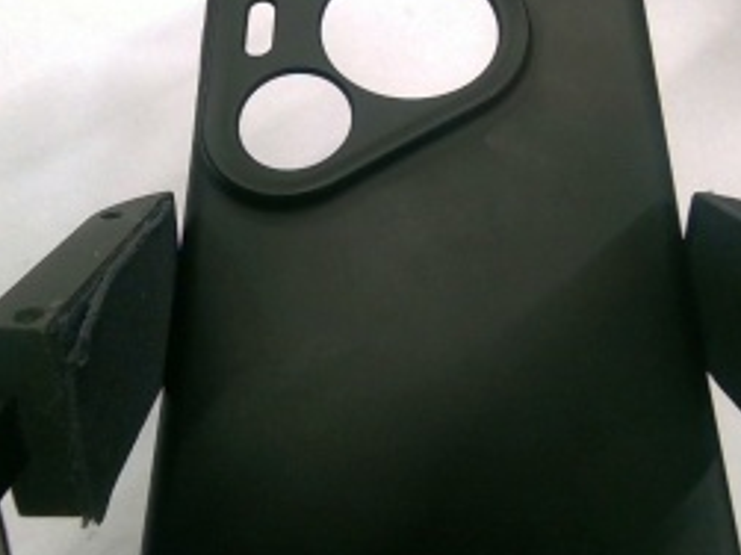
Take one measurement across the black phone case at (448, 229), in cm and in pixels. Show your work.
Real span ~ 7.0 cm
Opposite edges: (186, 228), (676, 231)
Span in the image = sqrt((676 - 186)**2 + (231 - 228)**2) = 490 px
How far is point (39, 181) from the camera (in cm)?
17.2
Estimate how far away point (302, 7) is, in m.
0.10
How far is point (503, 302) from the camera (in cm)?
8.7
